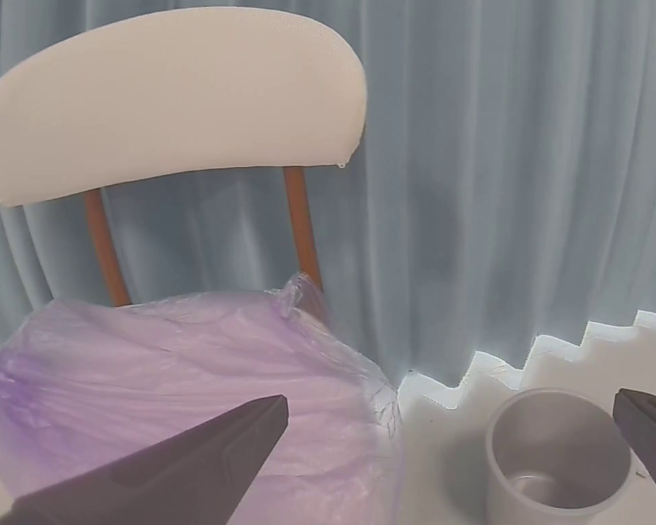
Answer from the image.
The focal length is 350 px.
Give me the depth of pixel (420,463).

27 in

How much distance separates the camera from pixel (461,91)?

21 in

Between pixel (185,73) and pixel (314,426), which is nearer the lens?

pixel (314,426)

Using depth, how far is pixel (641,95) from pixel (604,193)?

10 in

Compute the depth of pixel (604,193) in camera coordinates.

25 in

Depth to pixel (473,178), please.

24 in

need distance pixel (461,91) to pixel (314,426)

21 in

